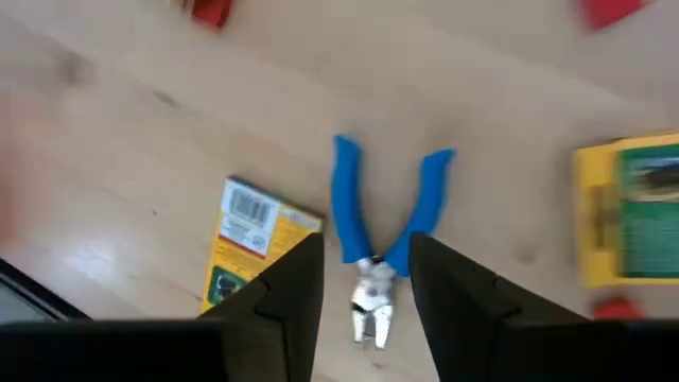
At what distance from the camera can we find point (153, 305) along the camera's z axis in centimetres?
28.9

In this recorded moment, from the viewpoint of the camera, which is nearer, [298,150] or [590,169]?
[590,169]

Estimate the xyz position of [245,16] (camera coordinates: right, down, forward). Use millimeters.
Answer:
(-55, -103, 205)

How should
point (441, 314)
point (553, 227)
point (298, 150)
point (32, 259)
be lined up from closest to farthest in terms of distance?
point (441, 314) → point (553, 227) → point (298, 150) → point (32, 259)

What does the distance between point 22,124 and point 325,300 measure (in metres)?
0.295

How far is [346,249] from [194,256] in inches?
4.99

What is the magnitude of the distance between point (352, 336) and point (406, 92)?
0.162 m

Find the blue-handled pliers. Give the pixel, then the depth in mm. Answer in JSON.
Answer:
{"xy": [349, 218], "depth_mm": 204}

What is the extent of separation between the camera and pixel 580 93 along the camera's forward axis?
162 mm

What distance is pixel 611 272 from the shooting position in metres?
0.164

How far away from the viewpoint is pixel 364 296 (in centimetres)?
21.6

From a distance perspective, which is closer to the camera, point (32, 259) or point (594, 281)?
point (594, 281)

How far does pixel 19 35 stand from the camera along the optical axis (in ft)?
0.876

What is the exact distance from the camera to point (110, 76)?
0.814ft

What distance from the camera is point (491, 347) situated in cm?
6.0

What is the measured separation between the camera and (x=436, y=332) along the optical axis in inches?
3.32

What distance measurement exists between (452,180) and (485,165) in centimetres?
1.9

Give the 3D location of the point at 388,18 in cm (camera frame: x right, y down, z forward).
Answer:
(2.7, -9.0, 18.1)
